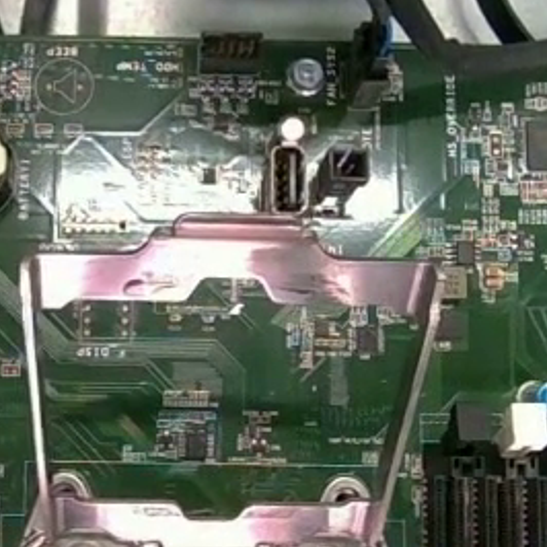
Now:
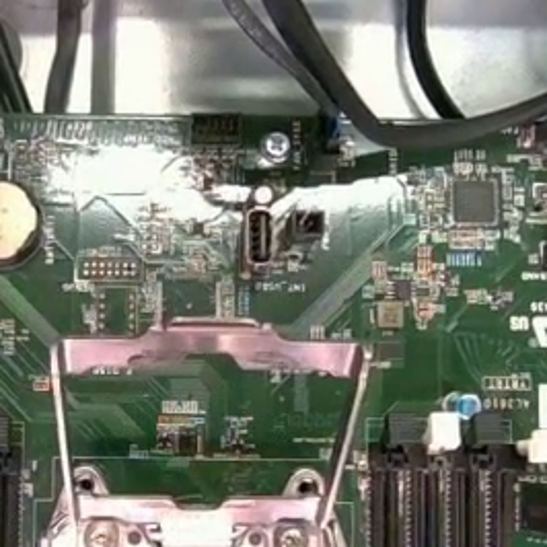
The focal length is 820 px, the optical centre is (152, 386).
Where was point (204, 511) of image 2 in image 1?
[219, 522]
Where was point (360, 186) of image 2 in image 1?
[409, 127]
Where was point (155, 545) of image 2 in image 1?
out of view
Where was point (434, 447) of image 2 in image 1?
[516, 447]
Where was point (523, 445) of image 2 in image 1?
out of view
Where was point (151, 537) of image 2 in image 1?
out of view
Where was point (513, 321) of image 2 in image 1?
out of view
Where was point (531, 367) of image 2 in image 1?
out of view
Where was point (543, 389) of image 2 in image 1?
out of view
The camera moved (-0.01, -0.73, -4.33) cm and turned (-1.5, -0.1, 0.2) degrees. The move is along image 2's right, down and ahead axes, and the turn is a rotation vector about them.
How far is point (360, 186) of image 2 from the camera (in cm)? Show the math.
Match in image 1: (409, 127)
Lens distortion: small
With the camera's turn undone = (409, 127) rotated by (1.5, 0.1, -0.2) degrees = (412, 102)
Parallax in y = 102 − 186 = -84 px
Pixels from centre = 102 − 386 = -284 px
Depth = (focal length × move down − pixels from centre × move ahead) ÷ parallax = (820 × (-0.73) − (-284) × (-4.33)) ÷ (-84) = (-598.6 − 1229.72) ÷ (-84) = -1828.32 ÷ (-84) = 21.8 cm
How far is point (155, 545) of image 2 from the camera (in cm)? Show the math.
Match in image 1: out of view, so can't triangulate
Estimated depth ≈ 20.0 cm
